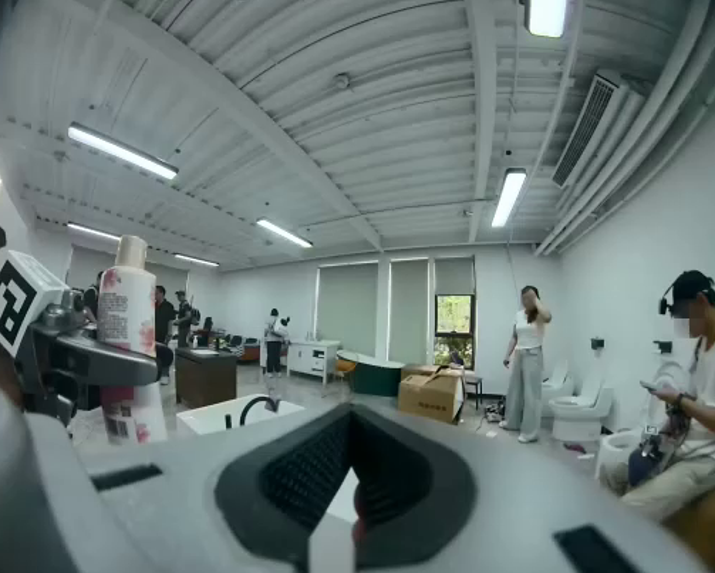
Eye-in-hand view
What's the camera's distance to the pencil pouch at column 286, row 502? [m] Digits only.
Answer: not found
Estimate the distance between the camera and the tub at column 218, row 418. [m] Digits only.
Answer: 1.17
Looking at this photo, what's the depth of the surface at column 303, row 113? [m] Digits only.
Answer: 1.53
